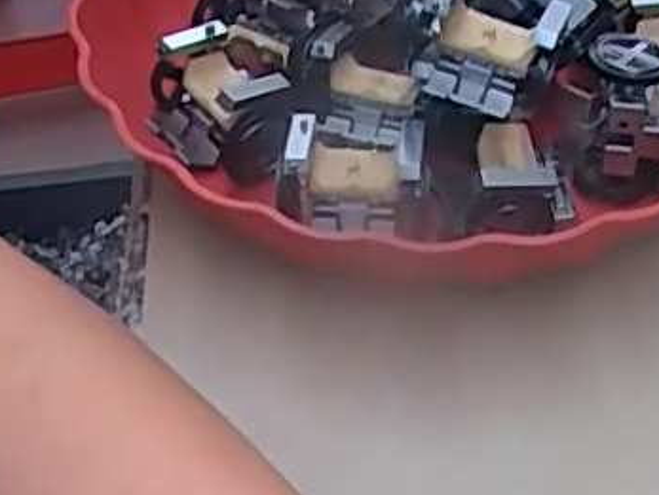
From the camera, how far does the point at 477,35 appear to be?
33.2 centimetres

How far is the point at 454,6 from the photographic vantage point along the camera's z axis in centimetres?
33.1

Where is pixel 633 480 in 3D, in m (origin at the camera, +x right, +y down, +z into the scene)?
(0.083, 0.064, 0.295)

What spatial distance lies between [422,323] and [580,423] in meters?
0.054

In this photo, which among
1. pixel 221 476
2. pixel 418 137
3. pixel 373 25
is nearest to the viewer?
pixel 221 476

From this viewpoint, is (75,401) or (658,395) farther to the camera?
(658,395)

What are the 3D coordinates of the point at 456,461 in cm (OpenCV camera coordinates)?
(3.5, 5.9, 30.2)

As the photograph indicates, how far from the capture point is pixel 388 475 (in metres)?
0.302

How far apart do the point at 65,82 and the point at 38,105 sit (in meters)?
0.075

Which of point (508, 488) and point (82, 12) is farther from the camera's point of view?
point (82, 12)

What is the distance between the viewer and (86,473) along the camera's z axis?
24.8cm

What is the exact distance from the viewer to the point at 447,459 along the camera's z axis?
0.303 metres

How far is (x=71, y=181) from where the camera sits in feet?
3.927

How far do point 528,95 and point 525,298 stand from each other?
6.5 cm

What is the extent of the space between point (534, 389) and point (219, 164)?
130mm

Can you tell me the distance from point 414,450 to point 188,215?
0.377 feet

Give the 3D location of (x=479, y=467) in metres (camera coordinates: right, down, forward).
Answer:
(0.041, 0.061, 0.300)

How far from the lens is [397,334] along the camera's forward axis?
0.322 metres

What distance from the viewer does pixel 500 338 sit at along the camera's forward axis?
32.0 centimetres

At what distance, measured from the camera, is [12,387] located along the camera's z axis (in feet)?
0.852

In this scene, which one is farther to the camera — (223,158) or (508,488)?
(223,158)

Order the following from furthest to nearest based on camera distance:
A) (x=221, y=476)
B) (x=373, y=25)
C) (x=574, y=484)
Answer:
(x=373, y=25)
(x=574, y=484)
(x=221, y=476)

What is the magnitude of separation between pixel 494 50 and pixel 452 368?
3.92 inches
